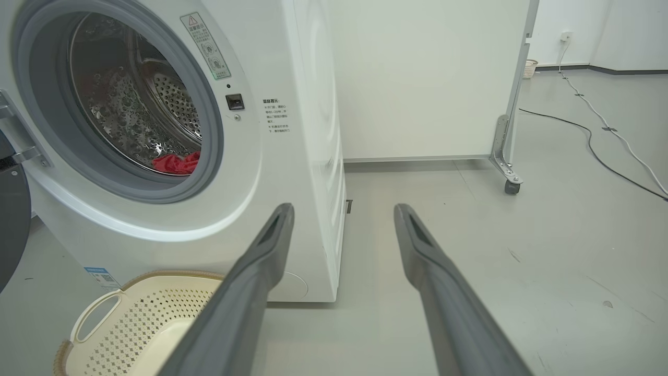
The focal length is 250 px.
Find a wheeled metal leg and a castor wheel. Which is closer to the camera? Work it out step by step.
Wheeled metal leg: pixel (497, 160), depth ≈ 90.9 cm
Castor wheel: pixel (511, 188), depth ≈ 81.5 cm
Depths: 81.5 < 90.9
Closer to the camera: castor wheel
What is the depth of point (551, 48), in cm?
228.3
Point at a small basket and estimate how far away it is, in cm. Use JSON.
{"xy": [126, 348], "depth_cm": 47.4}
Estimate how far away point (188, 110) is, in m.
0.703
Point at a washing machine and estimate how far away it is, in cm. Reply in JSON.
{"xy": [170, 120], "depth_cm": 70.1}
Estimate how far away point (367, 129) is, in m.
0.921
